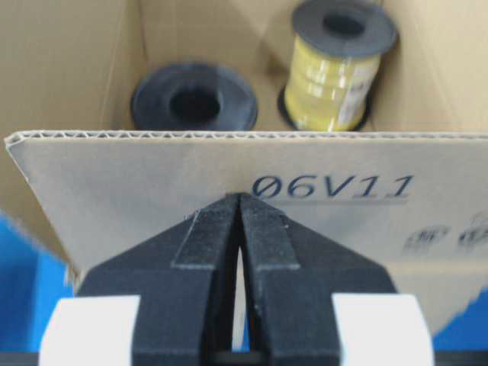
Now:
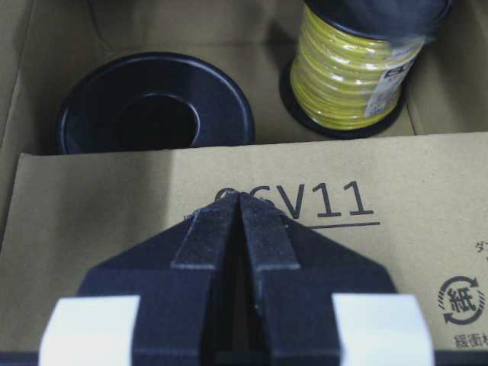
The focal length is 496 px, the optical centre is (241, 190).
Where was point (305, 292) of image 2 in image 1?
on the gripper
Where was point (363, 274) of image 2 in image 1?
on the gripper
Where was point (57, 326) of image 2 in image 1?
on the gripper
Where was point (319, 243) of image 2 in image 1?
on the gripper
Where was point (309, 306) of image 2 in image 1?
on the gripper
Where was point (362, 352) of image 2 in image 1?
on the gripper
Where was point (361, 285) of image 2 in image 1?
on the gripper
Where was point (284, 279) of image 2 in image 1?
on the gripper
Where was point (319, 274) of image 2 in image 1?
on the gripper
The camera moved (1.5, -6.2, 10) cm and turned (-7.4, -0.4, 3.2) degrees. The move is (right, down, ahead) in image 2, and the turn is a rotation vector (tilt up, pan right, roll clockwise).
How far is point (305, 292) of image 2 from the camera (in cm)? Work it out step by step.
Same point in image 1: it moves with the camera, so can't triangulate
Depth ≈ 8.2 cm
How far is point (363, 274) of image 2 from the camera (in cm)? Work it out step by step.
Same point in image 1: it moves with the camera, so can't triangulate
Depth ≈ 8.5 cm
